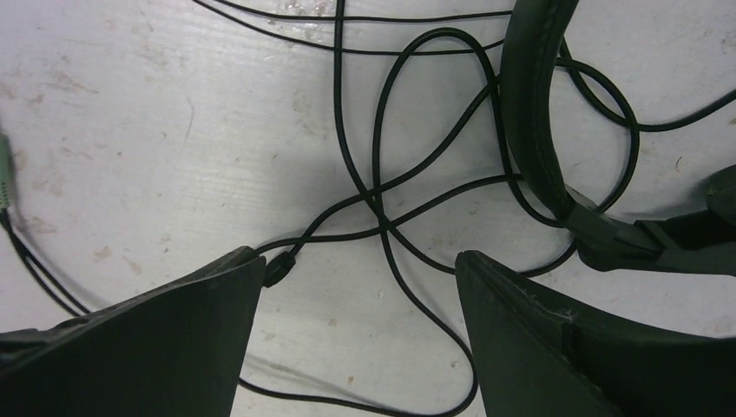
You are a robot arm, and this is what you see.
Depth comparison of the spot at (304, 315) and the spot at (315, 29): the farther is the spot at (304, 315).
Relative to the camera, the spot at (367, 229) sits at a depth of 7.5 inches.
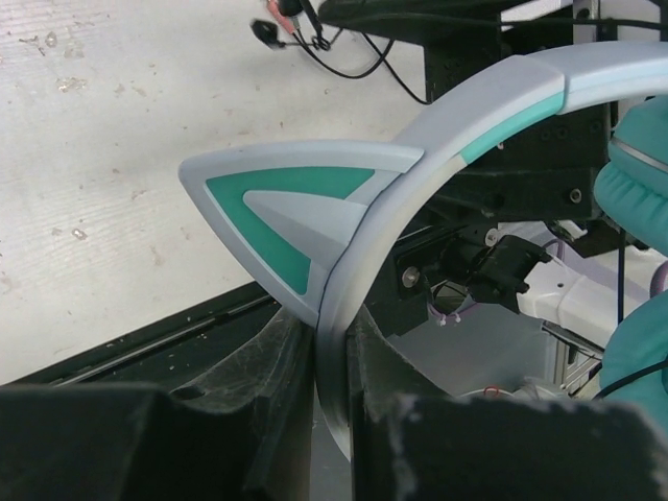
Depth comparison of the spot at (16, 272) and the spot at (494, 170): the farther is the spot at (16, 272).
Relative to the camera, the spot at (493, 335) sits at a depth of 31.0 inches.
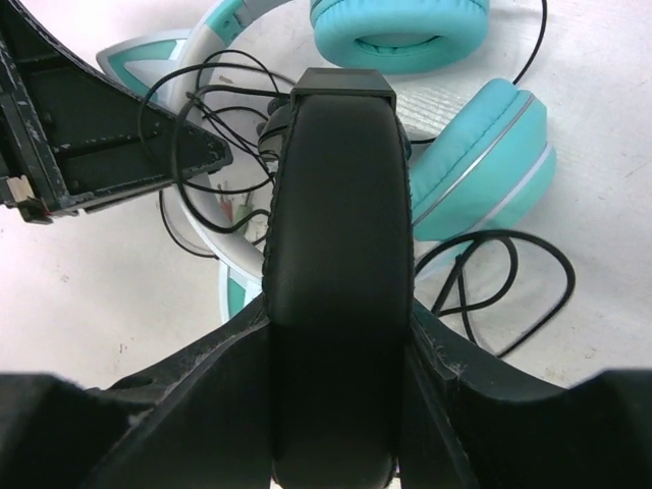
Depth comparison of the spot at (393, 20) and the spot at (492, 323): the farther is the spot at (492, 323).
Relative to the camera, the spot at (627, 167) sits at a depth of 9.1 inches.
